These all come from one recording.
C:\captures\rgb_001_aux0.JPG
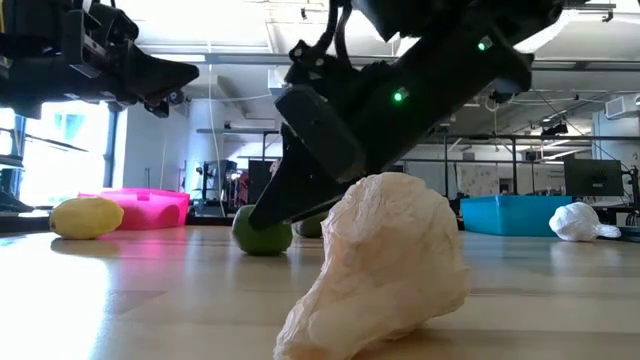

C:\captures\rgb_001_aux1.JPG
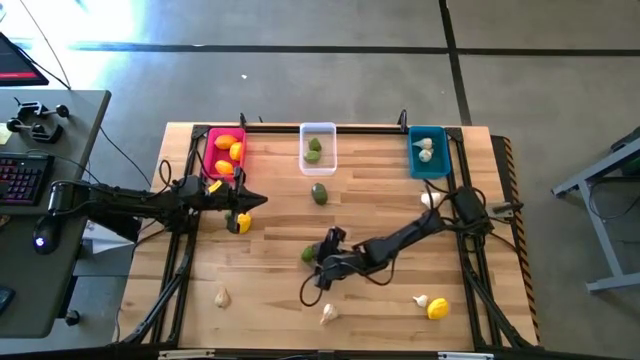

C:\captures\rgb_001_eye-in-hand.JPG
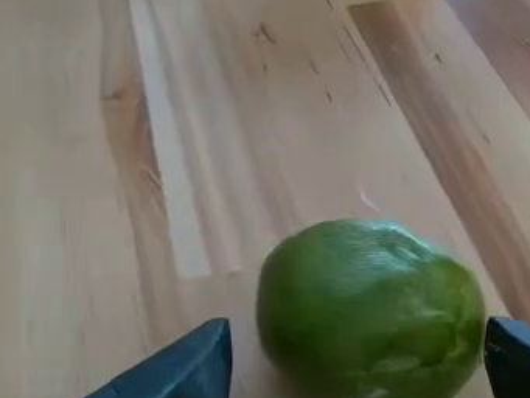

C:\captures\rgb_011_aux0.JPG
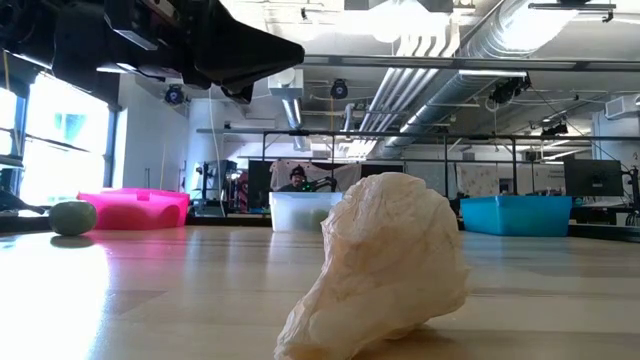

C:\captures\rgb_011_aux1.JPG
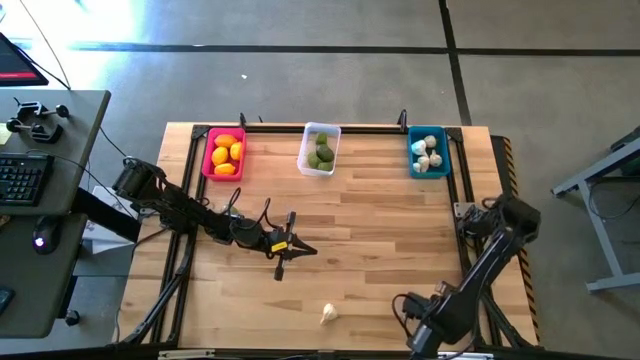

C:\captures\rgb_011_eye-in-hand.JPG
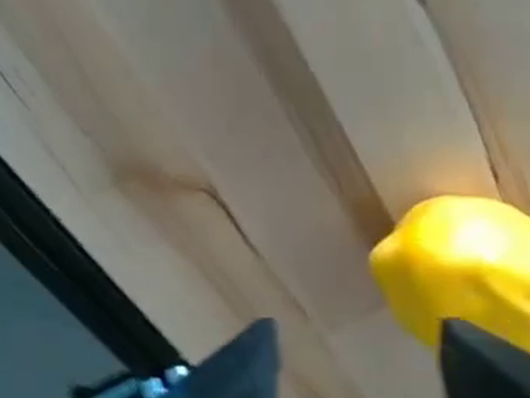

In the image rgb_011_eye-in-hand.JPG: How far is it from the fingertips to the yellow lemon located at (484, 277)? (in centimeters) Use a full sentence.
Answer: The straight-line distance between the gripper tips and the yellow lemon located at (484, 277) is 4.9 cm.
